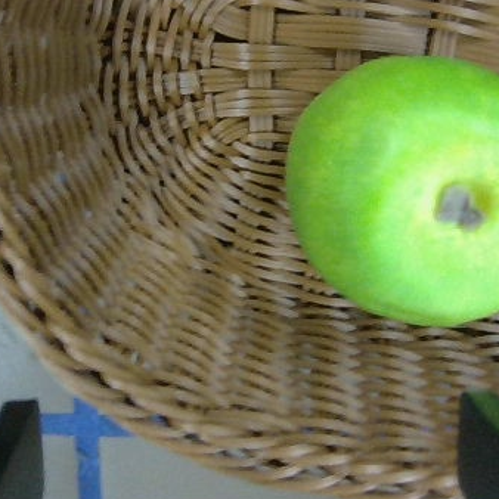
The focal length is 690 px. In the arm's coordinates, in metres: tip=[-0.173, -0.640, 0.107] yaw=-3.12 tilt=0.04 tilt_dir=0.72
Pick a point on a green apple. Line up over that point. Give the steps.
Green apple: at (433, 182)
Spot straight below the gripper: (235, 292)
Error right in the image ~ 0.050 m
Error up in the image ~ 0.049 m
Image right, in the arm's axes = (cos(yaw), sin(yaw)) = (cos(-3.12), sin(-3.12)) = (-1.000, -0.022)
Image up, in the arm's axes = (-sin(yaw), cos(yaw)) = (0.022, -1.000)
Move = error right * image right + error up * image up = 0.050 * (-1.000, -0.022) + 0.049 * (0.022, -1.000) = (-0.049, -0.050) m
New position = tip + move = (-0.173, -0.640) + (-0.049, -0.050) = (-0.222, -0.690) m
Length of the move = sqrt((-0.049)**2 + (-0.050)**2) = 0.070 m
Lined up to begin with (within 0.02 m)? 0.070 >= 0.02, so no
